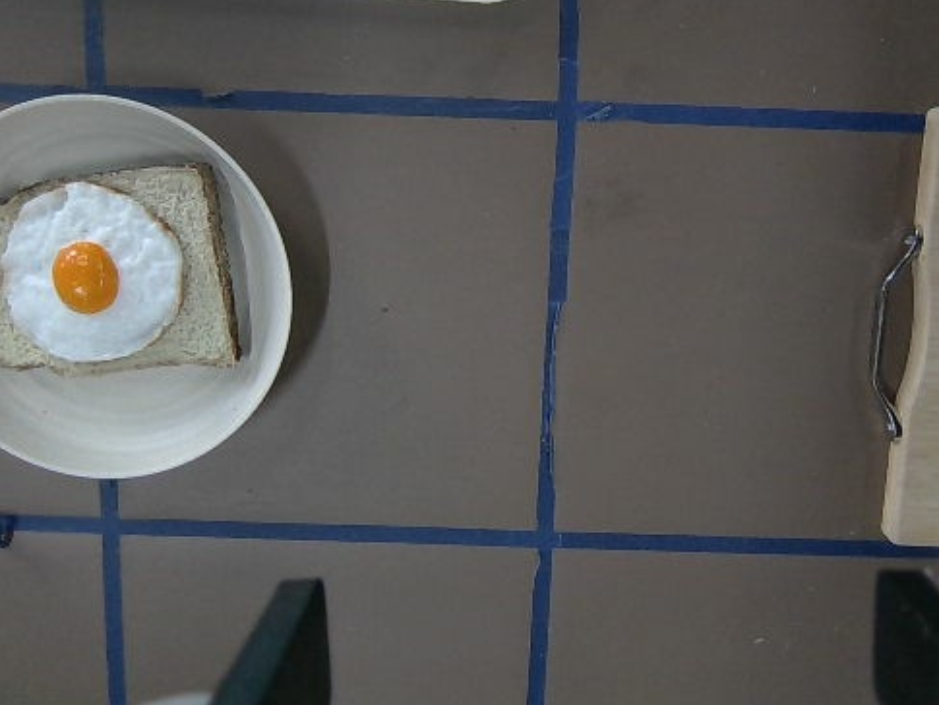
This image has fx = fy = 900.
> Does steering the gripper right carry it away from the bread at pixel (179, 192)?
Yes.
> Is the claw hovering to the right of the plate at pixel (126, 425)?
Yes.
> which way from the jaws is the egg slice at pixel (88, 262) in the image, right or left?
Left.
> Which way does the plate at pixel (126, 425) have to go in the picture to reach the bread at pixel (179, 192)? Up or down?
Up.
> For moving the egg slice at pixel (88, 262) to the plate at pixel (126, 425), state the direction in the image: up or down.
Down.
